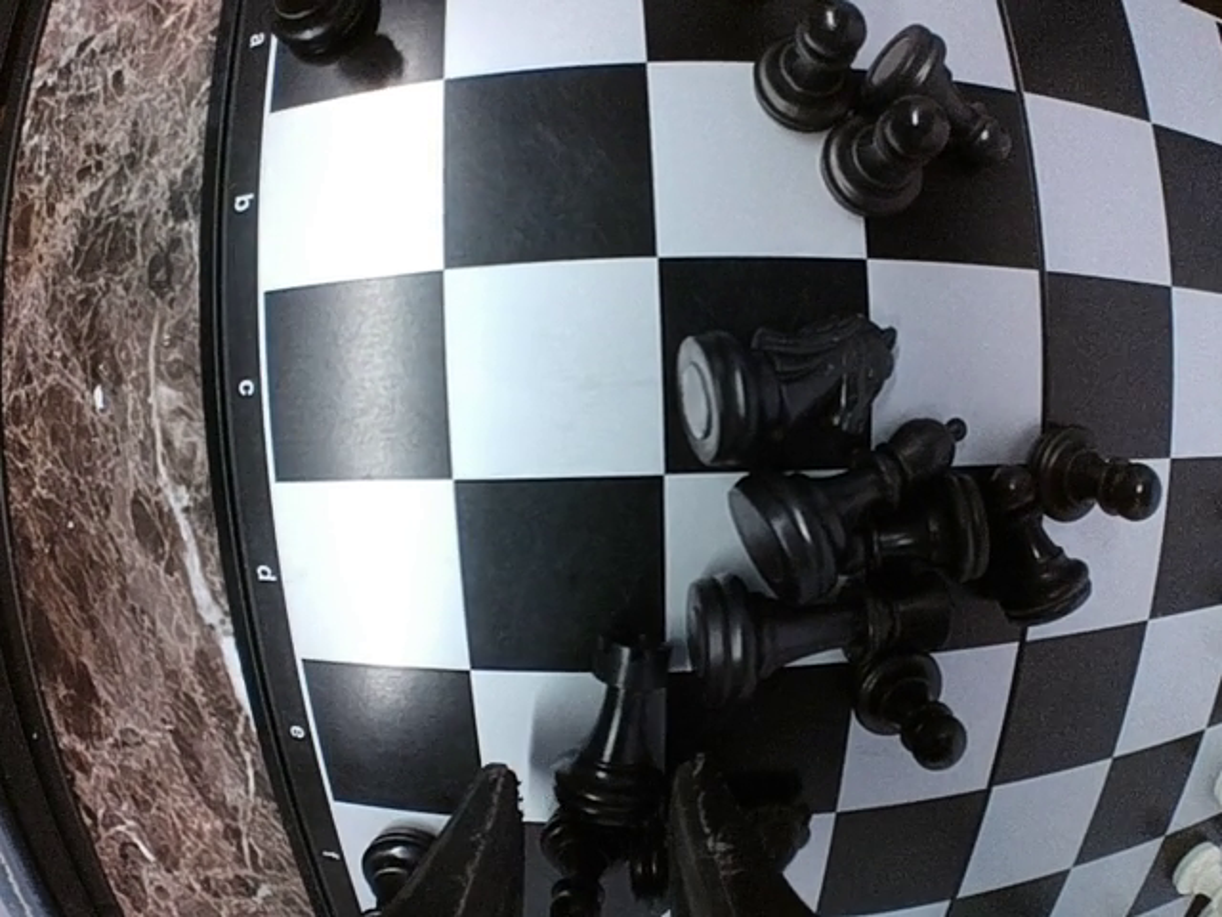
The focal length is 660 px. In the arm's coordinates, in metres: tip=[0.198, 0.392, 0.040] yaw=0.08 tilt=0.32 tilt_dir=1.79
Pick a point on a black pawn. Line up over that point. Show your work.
Black pawn: at (804, 86)
Going straight down, the gripper lands at: (595, 792)
Offset right in the picture ≈ 0.029 m
Offset up in the picture ≈ 0.104 m
Picture right, in the arm's axes = (cos(yaw), sin(yaw)) = (cos(0.08), sin(0.08)) = (0.997, 0.080)
Picture up, in the arm's axes = (-sin(yaw), cos(yaw)) = (-0.080, 0.997)
Move = offset right × picture right + offset up × picture up = 0.029 × (0.997, 0.080) + 0.104 × (-0.080, 0.997) = (0.021, 0.106) m
Target = tip + move = (0.198, 0.392) + (0.021, 0.106) = (0.219, 0.498) m
Length of the move = √(0.021² + 0.106²) = 0.108 m
Already lined up (within 0.02 m)? 0.108 ≥ 0.02, so no
